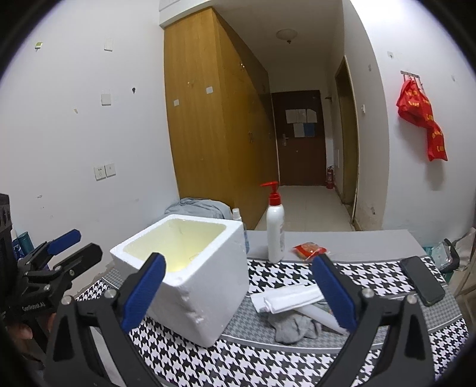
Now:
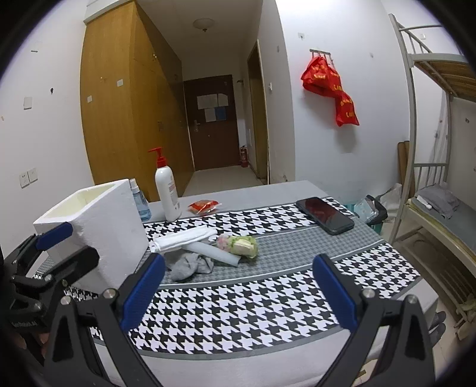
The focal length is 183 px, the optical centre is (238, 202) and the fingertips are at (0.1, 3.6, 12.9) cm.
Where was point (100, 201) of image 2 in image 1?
[212, 257]
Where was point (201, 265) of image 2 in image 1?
[310, 329]
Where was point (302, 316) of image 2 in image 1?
out of view
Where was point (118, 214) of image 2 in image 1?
[228, 266]
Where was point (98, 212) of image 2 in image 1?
[209, 270]
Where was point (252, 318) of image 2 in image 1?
out of view
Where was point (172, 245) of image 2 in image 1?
[286, 308]
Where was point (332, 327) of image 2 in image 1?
out of view
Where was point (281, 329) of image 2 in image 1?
out of view
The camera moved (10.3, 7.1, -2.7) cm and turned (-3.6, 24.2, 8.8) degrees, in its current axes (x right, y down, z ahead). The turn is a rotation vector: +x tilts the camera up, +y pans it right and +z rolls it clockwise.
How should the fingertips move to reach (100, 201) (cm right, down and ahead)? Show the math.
Match in image 1: (212, 257)
Lens distortion: large, but it has little effect on this depth
Without the rotation = (212, 257) rotated by (3.6, -24.2, -8.8) degrees = (134, 262)
Parallax in y = 262 - 201 = 61 px
Pixels from centre = 262 - 202 = 60 px
Depth = (focal length * move down - pixels from centre * move ahead) / parallax = (183 * 7.1 - 60 * (-2.7)) / 61 = (1299.3 - (-162)) / 61 = 1461.3 / 61 = 24.0 cm
Right of the camera ≈ -22.9 cm
Down from the camera ≈ -0.3 cm
From the fingertips = (right, down, depth) - fingertips = (-22.9, -0.3, 24.0) - (0.1, 3.6, 12.9) = (-23.0, -3.9, 11.1) cm
Between the fingers? no
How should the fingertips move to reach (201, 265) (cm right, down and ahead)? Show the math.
Match in image 1: (310, 329)
Lens distortion: too large to triangulate
Depth by eye ≈ 30.1 cm
Right of the camera ≈ -6.4 cm
Down from the camera ≈ 10.9 cm
From the fingertips = (right, down, depth) - fingertips = (-6.4, 10.9, 30.1) - (0.1, 3.6, 12.9) = (-6.5, 7.3, 17.2) cm
Between the fingers? no
